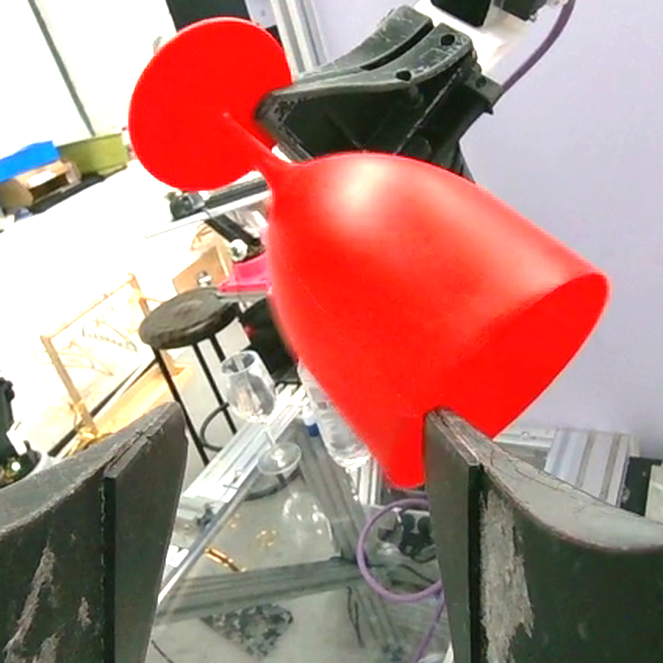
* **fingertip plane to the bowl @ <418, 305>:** 0.028 meters.
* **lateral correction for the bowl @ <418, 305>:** Right.
